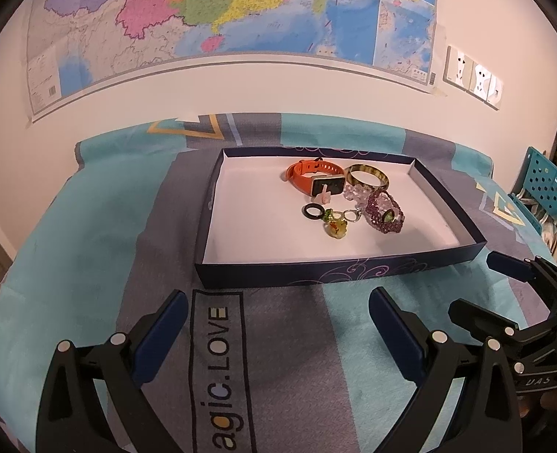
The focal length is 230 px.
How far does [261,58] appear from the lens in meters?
0.290

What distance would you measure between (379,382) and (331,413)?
4.0cm

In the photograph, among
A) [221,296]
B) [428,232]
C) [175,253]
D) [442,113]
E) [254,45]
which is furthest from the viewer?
[442,113]

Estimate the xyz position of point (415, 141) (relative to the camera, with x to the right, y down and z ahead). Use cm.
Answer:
(28.9, -17.8, 38.4)

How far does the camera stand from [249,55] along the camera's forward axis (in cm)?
28.4

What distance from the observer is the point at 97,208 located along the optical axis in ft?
0.735

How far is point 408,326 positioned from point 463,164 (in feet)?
1.894

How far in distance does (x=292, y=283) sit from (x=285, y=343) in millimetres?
46

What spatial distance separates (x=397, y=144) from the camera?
0.386m

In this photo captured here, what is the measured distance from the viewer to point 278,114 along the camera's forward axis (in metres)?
0.352

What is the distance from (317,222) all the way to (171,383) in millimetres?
190

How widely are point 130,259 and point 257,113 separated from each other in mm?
301

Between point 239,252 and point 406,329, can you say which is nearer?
point 406,329

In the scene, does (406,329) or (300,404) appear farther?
(300,404)

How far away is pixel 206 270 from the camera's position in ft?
0.483

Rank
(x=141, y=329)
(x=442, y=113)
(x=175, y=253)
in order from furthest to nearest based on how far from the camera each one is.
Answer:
(x=442, y=113)
(x=175, y=253)
(x=141, y=329)

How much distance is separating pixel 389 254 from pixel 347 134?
262mm

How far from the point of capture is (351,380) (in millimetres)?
118

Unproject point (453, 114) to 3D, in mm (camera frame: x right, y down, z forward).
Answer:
(403, -257, 352)

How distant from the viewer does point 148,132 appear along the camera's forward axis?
1.080 ft

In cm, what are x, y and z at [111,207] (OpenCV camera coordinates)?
(-21.1, -2.5, 22.7)

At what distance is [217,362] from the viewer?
0.124 meters

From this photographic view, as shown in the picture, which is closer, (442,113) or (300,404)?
(300,404)
